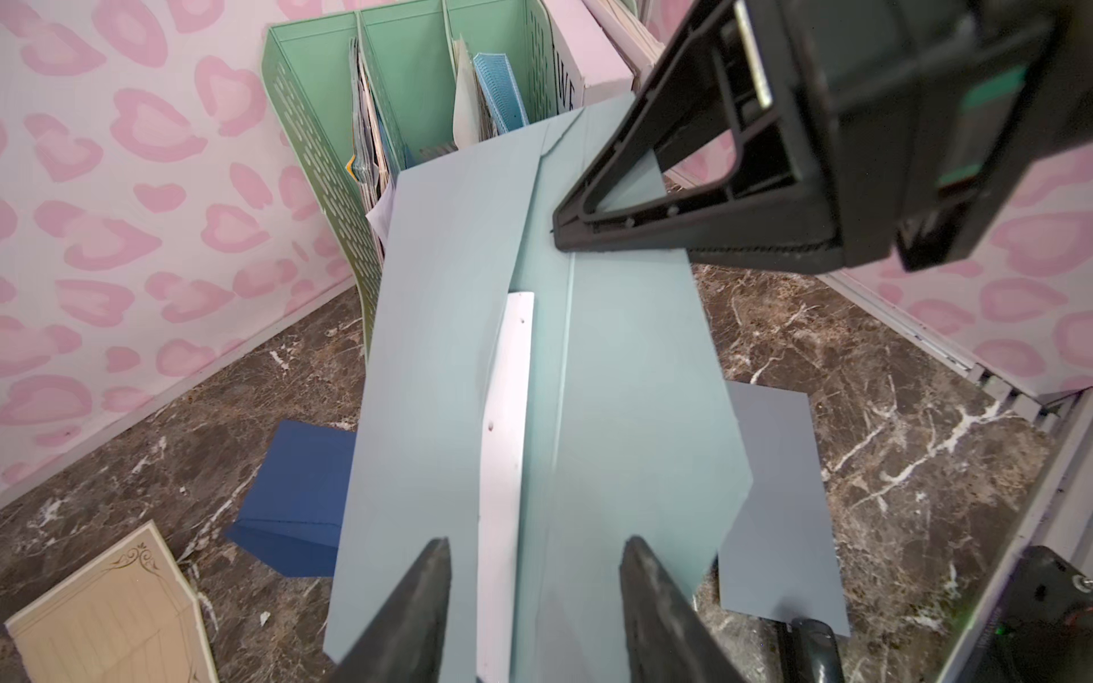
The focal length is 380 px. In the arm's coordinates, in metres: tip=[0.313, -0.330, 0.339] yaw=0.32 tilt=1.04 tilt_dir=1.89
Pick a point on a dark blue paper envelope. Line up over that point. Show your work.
Dark blue paper envelope: pixel (286, 527)
Where the gripper would land: (534, 566)
Offset right in the picture ≈ -0.259 m
Offset up in the picture ≈ 0.053 m
Picture right, in the arm's axes = (cos(yaw), sin(yaw)) = (cos(0.32), sin(0.32)) = (0.949, 0.315)
Picture up, in the arm's axes = (-sin(yaw), cos(yaw)) = (-0.315, 0.949)
Move = offset right * picture right + offset up * picture up = -0.259 * (0.949, 0.315) + 0.053 * (-0.315, 0.949) = (-0.262, -0.031) m
Target = tip + move = (0.313, -0.330) + (-0.262, -0.031) = (0.051, -0.361) m
Distance to move = sqrt((-0.262)^2 + (-0.031)^2) = 0.264 m
Lined up before moving (within 0.02 m)? 0.264 >= 0.02, so no
